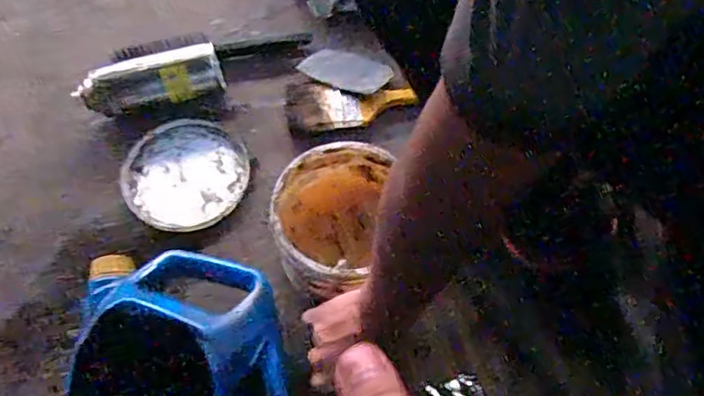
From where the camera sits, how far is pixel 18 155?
0.779m

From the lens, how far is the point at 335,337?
545 mm

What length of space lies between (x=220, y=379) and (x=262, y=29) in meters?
0.500

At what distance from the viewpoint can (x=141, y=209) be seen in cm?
74.2

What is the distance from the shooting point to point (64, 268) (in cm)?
70.1

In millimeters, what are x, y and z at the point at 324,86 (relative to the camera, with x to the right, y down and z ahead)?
(-37, -151, 802)

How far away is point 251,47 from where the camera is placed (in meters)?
0.818

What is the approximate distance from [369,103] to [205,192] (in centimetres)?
24.2

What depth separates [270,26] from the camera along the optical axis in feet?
2.773

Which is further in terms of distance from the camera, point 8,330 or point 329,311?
point 8,330

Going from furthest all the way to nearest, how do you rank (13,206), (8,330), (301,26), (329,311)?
(301,26) > (13,206) > (8,330) > (329,311)

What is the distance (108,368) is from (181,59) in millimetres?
399

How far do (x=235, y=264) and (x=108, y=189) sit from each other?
0.238 metres

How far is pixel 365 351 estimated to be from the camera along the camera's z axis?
0.213 metres

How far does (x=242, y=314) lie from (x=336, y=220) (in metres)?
0.167

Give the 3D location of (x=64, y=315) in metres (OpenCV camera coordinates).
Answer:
(-0.328, 0.135, 0.680)

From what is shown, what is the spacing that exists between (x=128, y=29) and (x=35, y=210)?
13.29 inches

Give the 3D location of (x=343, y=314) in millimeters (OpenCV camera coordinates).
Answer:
(-9, 109, 543)

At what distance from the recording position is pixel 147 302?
569mm

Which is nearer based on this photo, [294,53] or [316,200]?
[316,200]

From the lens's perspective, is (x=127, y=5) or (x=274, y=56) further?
(x=127, y=5)

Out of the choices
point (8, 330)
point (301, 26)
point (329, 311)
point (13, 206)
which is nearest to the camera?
point (329, 311)

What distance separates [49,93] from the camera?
850mm
